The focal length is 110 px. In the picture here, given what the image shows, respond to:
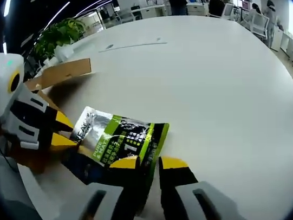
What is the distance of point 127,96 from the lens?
200 mm

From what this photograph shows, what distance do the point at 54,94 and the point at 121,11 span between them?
3365mm

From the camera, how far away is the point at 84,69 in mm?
250

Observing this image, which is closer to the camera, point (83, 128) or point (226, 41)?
point (83, 128)

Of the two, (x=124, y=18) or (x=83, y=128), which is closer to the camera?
(x=83, y=128)

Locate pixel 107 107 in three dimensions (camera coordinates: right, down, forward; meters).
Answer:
(-0.069, -0.003, 0.195)

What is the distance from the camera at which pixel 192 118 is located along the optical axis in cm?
14.4

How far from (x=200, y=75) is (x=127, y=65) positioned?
0.173 metres

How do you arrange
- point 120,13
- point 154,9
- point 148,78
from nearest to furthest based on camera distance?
point 148,78
point 154,9
point 120,13

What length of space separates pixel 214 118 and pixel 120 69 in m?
0.232

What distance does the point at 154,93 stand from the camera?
187 mm

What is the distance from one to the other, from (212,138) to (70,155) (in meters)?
0.212

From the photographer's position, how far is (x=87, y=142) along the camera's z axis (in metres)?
0.154

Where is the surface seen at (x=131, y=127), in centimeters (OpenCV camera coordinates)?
(-2.0, 2.3, 15.1)

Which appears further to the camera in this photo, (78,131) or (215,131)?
(78,131)

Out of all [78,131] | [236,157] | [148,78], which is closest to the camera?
[236,157]

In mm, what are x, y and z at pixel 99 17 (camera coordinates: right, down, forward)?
(-2454, -4804, 4095)

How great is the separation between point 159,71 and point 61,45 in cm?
67.0

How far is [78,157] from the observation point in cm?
14.3

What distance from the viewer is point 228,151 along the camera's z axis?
105 mm

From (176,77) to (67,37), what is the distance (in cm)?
72.5

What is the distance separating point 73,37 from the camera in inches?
20.46

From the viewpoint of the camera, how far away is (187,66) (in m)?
0.212
